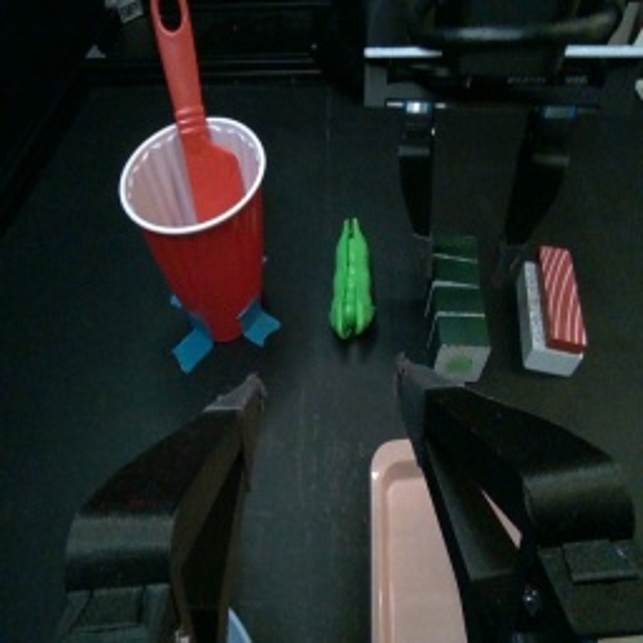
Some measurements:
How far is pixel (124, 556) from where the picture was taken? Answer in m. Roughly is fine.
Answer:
0.07
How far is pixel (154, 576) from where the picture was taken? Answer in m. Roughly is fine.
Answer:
0.07
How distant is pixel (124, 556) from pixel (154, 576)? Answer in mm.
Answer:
6
